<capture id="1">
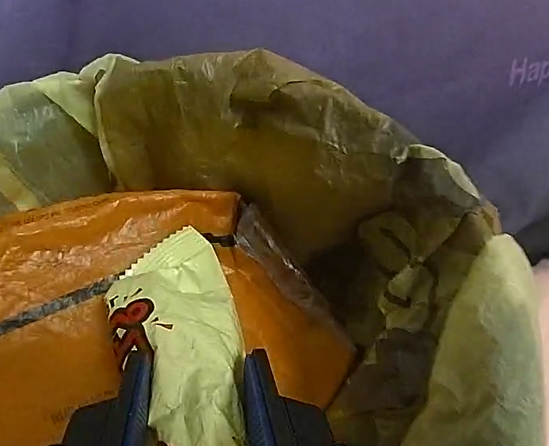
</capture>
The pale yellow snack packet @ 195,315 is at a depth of 5 inches.
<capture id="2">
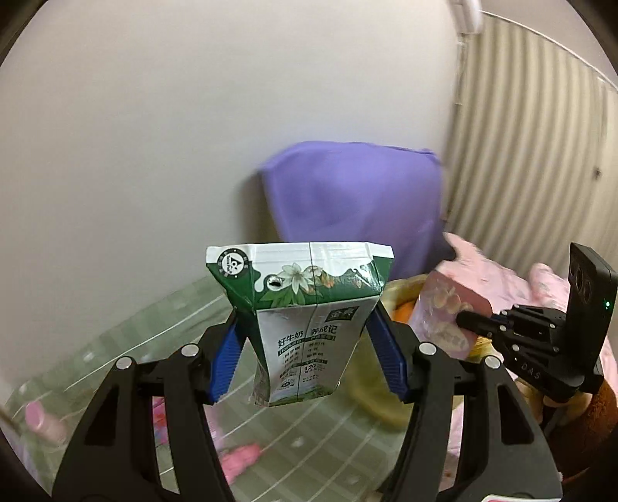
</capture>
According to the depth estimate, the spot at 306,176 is 15 inches from the camera.
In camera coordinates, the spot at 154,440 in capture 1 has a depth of 4 inches.
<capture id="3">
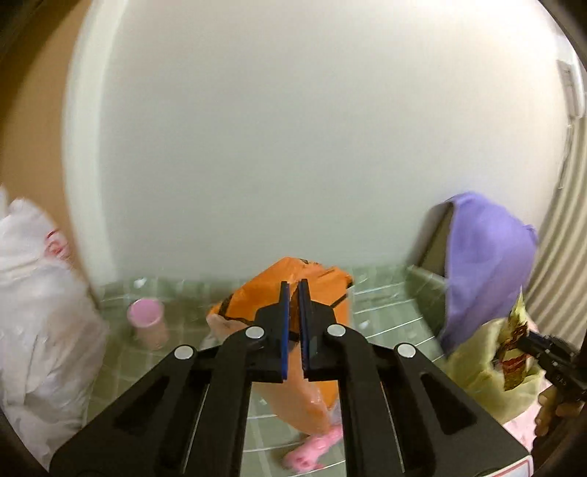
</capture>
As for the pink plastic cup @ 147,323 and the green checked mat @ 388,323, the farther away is the green checked mat.
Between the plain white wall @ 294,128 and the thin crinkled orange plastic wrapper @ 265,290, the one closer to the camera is the thin crinkled orange plastic wrapper.
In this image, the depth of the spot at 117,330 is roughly 9 inches.
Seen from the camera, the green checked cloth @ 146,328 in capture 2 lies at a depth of 11 inches.
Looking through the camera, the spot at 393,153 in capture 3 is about 12 inches away.
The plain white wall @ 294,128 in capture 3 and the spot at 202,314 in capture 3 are 12 inches apart.
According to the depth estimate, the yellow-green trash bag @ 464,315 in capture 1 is 4 inches from the camera.
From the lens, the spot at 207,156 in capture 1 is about 7 inches away.
